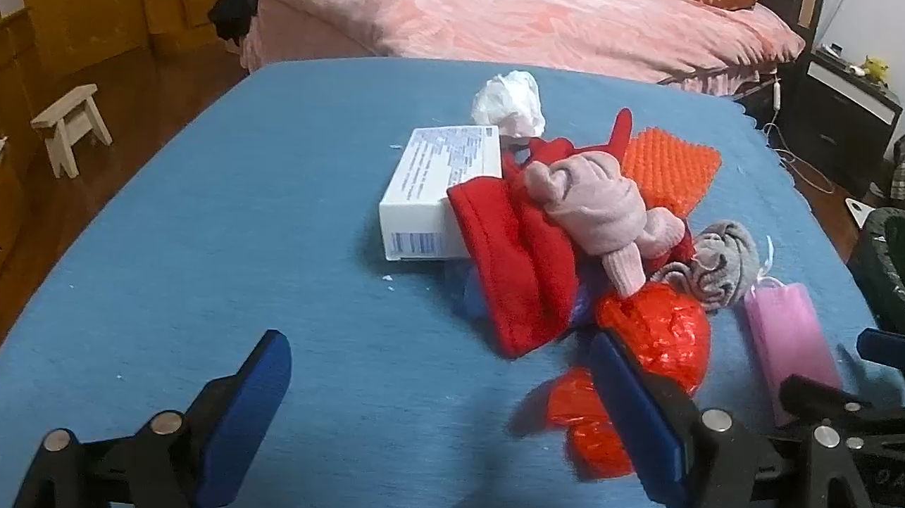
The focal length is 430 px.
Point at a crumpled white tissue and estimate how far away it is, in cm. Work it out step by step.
Pixel: (509, 98)
Opposite edges: (499, 75), (513, 143)
Size in pixels = sqrt((513 - 499)**2 + (143 - 75)**2) = 69 px
Actual size ~ 4.7 cm
Depth = focal length * actual size / size in pixels = 430 * 4.7 / 69 = 29.3 cm
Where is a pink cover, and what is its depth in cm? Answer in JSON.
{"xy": [511, 10], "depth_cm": 64.2}
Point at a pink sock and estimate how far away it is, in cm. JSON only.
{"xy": [596, 207], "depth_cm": 16.3}
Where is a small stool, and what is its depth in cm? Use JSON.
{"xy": [75, 119], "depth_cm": 118.4}
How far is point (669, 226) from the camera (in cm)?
17.2
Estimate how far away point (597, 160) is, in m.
0.179
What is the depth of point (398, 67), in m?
0.460
